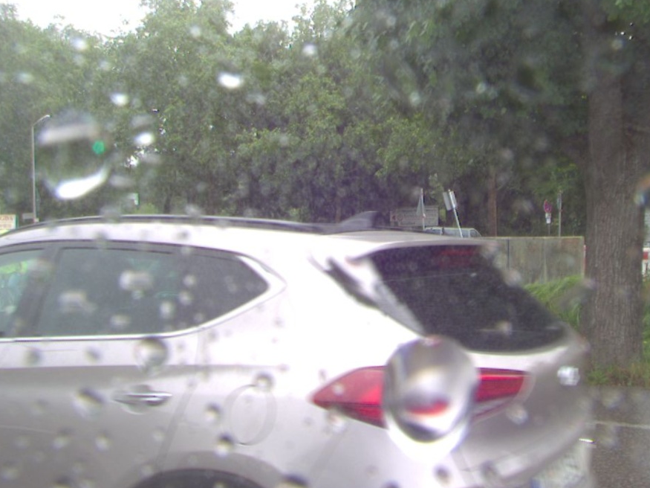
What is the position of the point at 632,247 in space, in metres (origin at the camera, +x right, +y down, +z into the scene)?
(3.21, 0.03, 7.52)

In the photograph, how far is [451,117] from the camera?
314 inches

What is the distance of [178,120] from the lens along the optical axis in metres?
51.4

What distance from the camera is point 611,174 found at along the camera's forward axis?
295 inches

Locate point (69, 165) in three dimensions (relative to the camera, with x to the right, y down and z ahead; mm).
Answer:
(-14395, -4241, 41633)

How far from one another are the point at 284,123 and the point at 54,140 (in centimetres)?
1576

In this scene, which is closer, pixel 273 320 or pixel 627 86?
pixel 273 320

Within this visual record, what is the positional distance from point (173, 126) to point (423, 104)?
45.4 m

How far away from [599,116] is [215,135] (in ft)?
145

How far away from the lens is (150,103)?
5783 cm

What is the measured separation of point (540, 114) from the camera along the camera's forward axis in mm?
8932

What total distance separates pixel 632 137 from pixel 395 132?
39043mm

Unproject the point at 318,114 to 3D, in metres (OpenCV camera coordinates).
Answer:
(-0.38, -7.63, 45.22)

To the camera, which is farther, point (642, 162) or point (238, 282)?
point (642, 162)

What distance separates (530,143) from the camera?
8.85 metres

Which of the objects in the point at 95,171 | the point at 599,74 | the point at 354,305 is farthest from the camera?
the point at 95,171

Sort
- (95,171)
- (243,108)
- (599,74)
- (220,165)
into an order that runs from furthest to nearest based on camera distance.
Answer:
(243,108)
(220,165)
(95,171)
(599,74)

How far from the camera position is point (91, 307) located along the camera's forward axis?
9.93 ft

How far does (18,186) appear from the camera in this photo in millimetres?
45236

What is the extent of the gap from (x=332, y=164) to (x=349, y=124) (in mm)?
2888

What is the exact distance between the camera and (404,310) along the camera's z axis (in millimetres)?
2141

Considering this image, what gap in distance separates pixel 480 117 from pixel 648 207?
6.63 ft

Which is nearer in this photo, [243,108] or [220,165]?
[220,165]
